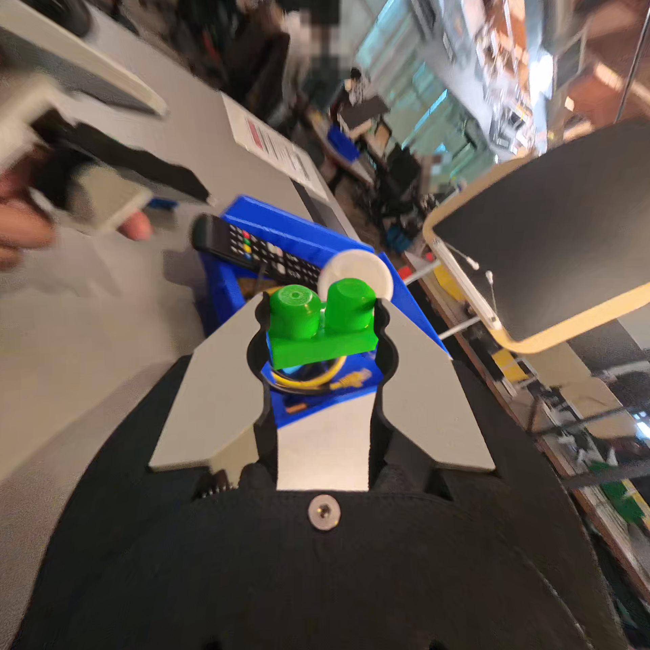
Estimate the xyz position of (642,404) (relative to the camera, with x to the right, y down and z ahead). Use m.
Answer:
(1.294, 0.322, 1.112)

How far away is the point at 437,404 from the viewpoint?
0.077 meters

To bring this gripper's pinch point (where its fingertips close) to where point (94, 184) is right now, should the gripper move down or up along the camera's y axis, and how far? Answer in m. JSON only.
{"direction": "up", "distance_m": 0.066}

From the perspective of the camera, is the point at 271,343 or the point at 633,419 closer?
the point at 271,343

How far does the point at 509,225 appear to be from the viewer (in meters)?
0.509

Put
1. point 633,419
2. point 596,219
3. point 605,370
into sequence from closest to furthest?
point 596,219
point 605,370
point 633,419

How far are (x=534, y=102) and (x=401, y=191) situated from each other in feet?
7.532

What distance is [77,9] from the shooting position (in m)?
0.172

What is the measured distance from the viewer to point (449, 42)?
484.4 cm

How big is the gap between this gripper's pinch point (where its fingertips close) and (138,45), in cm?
70.8

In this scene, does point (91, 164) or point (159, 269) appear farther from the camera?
point (159, 269)

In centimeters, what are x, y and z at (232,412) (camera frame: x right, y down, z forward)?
(-2.5, 2.3, 7.2)

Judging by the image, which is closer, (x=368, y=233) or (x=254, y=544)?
(x=254, y=544)

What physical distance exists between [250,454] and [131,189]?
0.172 metres

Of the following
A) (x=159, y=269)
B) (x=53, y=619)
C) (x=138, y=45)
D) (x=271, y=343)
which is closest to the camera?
(x=53, y=619)

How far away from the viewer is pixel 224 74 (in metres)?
2.006

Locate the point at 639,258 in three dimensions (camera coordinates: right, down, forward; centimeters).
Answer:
(48.4, -10.2, 42.0)

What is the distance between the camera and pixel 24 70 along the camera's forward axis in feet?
0.356

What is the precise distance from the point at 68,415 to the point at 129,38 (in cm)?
69.6

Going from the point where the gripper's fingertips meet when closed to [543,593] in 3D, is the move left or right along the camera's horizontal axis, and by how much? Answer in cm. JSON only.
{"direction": "right", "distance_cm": 3.5}

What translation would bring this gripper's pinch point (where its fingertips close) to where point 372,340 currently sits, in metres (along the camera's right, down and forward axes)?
(0.029, 0.025, 0.005)

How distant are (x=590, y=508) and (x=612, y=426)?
0.566m

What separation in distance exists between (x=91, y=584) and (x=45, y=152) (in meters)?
0.221

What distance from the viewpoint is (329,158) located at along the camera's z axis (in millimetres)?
2460

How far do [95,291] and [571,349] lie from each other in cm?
192.4

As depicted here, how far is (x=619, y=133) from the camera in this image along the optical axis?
0.492 meters

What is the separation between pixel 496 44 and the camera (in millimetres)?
4591
